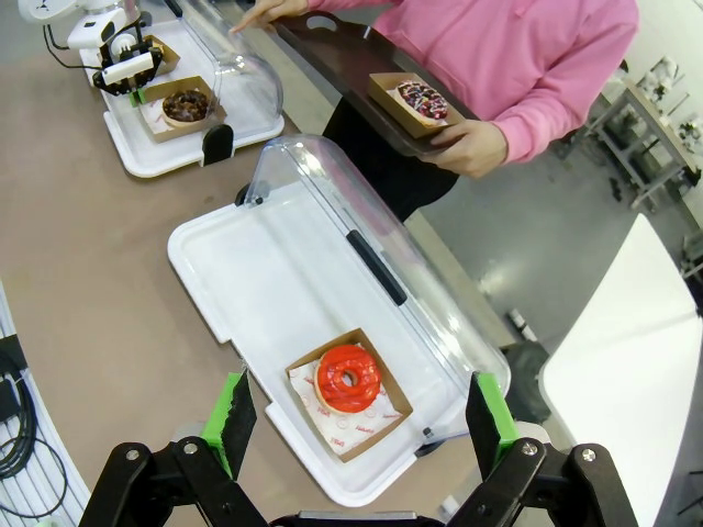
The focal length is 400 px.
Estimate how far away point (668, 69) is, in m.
2.968
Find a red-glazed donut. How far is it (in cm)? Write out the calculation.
Position in the image: (349, 361)
Edges: (348, 345), (348, 412)
Apparent size = 412 - 345 = 67 px
Real size ≈ 9.1 cm
Depth = focal length * real size / apparent size = 400 * 9.1 / 67 = 54.3 cm
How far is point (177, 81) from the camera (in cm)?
64.5
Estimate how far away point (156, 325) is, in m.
0.484
